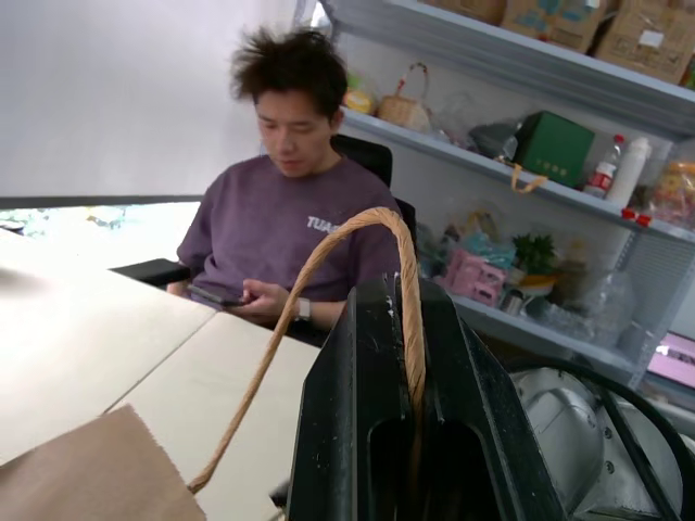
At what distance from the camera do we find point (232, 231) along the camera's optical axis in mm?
951

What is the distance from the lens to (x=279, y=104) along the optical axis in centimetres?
81.8

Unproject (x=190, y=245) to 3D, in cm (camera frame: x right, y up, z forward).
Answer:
(-37.4, 3.7, 101.7)

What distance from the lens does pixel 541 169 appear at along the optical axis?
4.544 ft

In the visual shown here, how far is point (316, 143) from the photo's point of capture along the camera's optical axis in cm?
85.5

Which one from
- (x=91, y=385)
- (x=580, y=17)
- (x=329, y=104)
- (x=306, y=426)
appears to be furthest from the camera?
(x=580, y=17)

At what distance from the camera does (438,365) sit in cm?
6.4

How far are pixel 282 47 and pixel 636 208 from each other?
1.276 m

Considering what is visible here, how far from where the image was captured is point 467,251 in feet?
5.052

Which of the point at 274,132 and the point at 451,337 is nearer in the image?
the point at 451,337

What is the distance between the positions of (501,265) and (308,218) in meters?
0.875

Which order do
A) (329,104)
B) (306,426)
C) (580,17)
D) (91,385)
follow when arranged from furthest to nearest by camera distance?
1. (580,17)
2. (329,104)
3. (91,385)
4. (306,426)

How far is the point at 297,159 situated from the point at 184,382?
20.61 inches

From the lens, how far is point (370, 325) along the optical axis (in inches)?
2.79

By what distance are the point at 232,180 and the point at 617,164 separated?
120.6cm

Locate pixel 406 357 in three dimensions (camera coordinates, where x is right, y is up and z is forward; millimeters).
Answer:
(9, -15, 65)

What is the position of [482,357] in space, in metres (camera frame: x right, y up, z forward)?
(0.022, -0.016, 0.069)

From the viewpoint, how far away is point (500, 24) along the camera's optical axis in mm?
1353

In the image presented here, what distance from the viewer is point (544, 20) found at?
131.8 centimetres

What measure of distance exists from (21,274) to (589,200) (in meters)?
1.450

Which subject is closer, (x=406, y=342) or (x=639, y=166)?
(x=406, y=342)

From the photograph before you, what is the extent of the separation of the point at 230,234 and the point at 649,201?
1.322m

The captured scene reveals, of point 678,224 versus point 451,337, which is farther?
point 678,224
